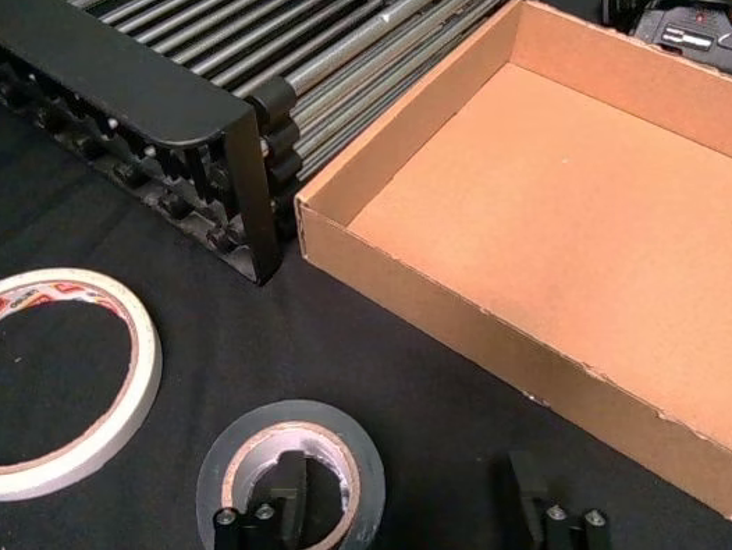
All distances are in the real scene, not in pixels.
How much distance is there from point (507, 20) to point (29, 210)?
0.268 metres

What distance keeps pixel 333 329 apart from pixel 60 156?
179 millimetres

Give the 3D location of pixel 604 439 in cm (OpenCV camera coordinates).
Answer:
(9.0, 6.2, 20.0)

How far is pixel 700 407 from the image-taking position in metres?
0.210

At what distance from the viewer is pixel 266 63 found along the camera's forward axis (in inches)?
12.97

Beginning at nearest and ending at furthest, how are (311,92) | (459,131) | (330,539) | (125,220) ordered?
(330,539), (311,92), (125,220), (459,131)

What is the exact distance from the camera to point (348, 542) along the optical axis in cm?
16.8

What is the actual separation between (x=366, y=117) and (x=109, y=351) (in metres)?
0.149

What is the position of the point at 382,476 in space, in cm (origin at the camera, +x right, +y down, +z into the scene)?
(0.5, 6.7, 17.8)

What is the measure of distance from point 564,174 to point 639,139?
56 millimetres

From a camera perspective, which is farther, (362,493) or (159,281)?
(159,281)

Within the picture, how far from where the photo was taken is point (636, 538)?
181 mm

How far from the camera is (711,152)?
29.7cm

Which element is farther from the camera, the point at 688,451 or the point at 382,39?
the point at 382,39

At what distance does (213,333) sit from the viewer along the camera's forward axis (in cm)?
23.0

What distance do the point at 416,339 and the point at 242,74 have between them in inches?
7.49

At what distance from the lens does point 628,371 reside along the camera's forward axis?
0.219m

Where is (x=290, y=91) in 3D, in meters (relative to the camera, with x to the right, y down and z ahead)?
(-0.027, -0.065, 0.198)

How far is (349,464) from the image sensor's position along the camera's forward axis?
178 mm

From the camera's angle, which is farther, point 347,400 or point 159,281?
point 159,281

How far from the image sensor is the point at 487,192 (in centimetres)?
27.7

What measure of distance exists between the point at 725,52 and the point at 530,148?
138 millimetres

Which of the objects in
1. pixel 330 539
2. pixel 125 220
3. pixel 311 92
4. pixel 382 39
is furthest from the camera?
pixel 125 220
